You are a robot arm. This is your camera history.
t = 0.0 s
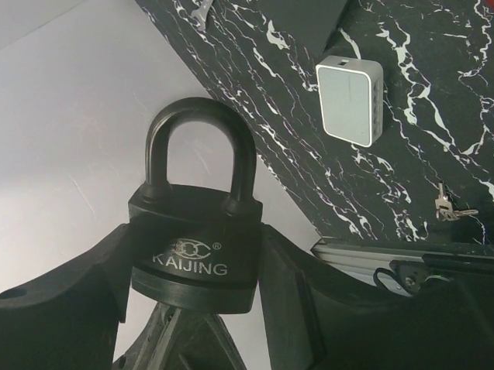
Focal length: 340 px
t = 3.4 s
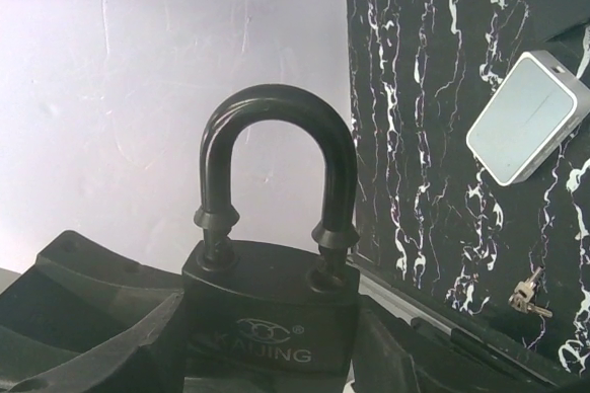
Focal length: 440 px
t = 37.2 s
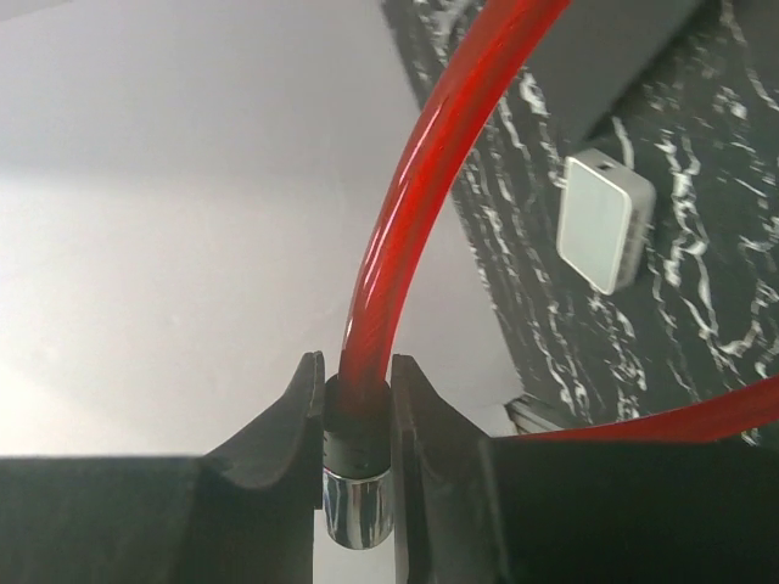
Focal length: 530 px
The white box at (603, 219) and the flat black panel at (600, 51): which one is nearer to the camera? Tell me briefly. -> The flat black panel.
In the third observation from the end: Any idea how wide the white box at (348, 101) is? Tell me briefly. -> Close to 7.2cm.
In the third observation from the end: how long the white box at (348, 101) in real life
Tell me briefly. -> Looks like 10.4cm.
